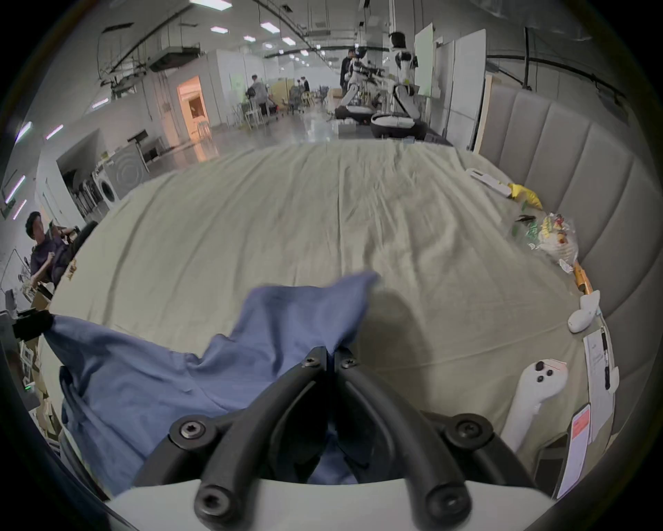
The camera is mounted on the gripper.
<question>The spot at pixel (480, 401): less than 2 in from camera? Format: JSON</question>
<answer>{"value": false}</answer>
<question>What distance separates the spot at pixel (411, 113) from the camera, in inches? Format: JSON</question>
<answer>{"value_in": 73.3}</answer>
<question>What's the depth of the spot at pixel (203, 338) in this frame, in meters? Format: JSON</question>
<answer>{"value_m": 0.199}</answer>
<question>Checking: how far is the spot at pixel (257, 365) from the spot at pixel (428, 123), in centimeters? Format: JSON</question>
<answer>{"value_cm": 432.7}</answer>
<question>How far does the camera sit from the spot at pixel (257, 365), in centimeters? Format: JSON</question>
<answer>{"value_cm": 16.3}</answer>
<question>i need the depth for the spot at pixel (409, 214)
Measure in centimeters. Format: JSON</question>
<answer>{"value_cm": 32.6}</answer>
